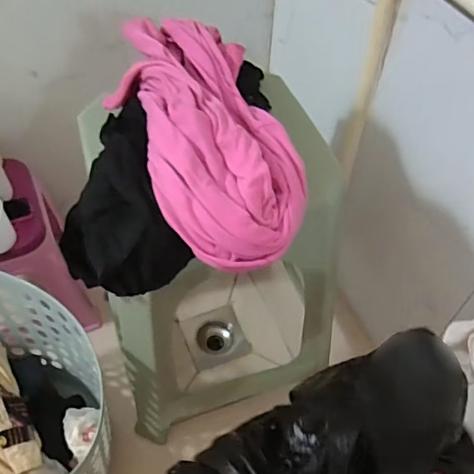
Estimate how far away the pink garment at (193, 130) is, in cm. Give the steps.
Opposite edges: (141, 19), (270, 264)
True span ≈ 28.5 cm
Span in pixels = √((270 − 141)² + (264 − 19)²) = 277 px
Focal length ≈ 490 px
Depth = focal length × true span / span in pixels = 490 × 28.5 / 277 = 50.4 cm
